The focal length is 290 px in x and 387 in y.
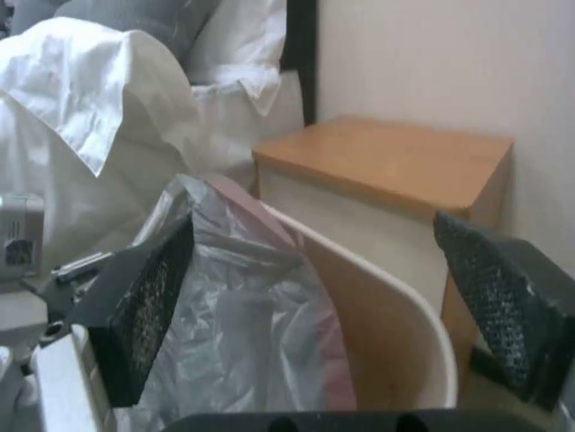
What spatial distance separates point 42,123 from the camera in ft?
1.217

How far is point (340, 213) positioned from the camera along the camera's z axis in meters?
0.486

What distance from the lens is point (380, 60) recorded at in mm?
704

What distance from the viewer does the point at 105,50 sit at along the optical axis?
0.350 meters

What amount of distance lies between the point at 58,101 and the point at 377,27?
0.640 metres

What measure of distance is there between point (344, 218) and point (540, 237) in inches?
16.53

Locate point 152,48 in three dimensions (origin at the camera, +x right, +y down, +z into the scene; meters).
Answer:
(-0.185, -0.170, 0.394)

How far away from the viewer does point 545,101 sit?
52.2 cm

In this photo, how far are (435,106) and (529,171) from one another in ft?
0.669

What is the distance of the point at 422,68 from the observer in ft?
2.116

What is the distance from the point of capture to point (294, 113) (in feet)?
2.597

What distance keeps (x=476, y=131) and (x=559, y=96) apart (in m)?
0.130

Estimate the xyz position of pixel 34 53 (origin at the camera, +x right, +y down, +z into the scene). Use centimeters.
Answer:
(-32.5, -15.5, 36.9)

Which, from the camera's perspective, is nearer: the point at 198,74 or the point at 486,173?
the point at 486,173

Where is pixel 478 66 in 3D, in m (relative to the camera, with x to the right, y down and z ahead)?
(0.381, -0.222, 0.576)

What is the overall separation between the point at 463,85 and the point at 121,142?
644 mm

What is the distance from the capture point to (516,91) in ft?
1.794

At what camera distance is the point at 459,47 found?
0.590 metres

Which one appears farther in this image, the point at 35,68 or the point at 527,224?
the point at 527,224

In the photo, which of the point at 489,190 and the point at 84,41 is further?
the point at 489,190

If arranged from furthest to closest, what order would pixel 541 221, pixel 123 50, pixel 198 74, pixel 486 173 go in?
pixel 198 74, pixel 541 221, pixel 486 173, pixel 123 50

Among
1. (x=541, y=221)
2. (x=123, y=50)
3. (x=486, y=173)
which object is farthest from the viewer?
(x=541, y=221)

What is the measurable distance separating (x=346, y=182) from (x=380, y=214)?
6.3 cm
